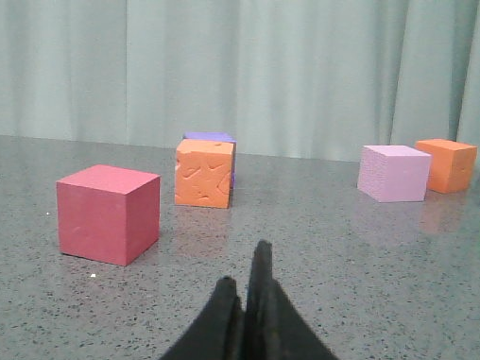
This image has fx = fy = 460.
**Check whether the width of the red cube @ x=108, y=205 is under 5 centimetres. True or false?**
False.

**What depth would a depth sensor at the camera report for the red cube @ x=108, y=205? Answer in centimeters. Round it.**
35

